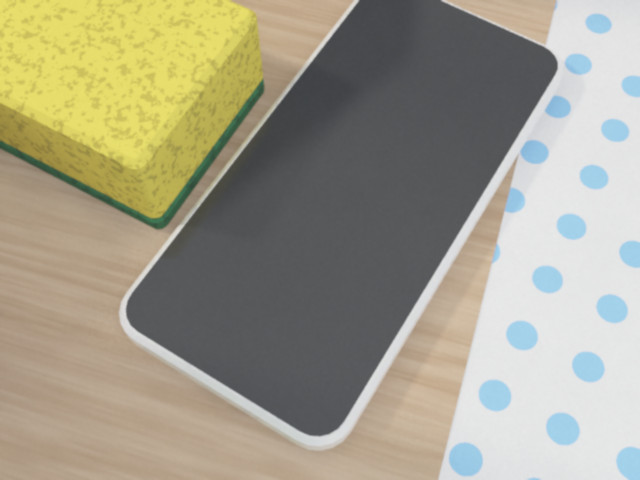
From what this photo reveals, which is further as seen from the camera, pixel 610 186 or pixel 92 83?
pixel 610 186

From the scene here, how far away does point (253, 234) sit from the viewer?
0.24 meters

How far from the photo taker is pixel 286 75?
275 millimetres

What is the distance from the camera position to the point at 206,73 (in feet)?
0.76

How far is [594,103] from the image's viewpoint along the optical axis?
0.27 meters

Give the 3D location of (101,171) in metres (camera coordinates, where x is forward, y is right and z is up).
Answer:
(0.232, -0.060, 0.019)

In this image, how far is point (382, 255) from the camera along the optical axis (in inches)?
9.31

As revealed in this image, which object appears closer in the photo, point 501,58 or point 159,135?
point 159,135

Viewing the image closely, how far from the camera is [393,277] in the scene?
0.765ft

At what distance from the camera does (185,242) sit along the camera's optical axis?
0.783 feet

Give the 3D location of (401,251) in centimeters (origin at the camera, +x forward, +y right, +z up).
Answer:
(23.7, 2.3, -0.3)

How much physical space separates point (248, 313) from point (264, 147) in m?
0.05

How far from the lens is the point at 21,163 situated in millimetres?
261

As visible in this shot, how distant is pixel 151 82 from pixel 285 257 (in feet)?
0.20

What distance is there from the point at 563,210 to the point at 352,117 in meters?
0.07

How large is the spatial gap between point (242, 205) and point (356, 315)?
4.7cm
